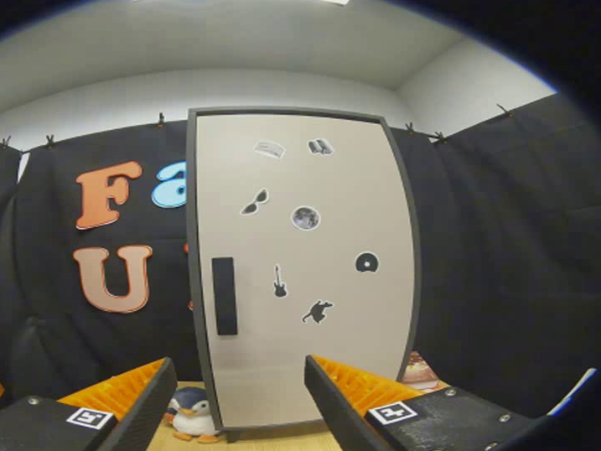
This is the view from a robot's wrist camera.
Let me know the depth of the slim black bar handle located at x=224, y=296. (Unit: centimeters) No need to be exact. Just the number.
37
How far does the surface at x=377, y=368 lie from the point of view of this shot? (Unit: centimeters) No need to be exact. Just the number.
44
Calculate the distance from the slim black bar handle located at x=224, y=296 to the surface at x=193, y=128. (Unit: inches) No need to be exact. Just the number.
14
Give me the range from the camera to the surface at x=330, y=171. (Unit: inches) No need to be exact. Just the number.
19
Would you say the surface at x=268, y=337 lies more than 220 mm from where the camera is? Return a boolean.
True
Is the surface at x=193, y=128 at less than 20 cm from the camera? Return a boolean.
False
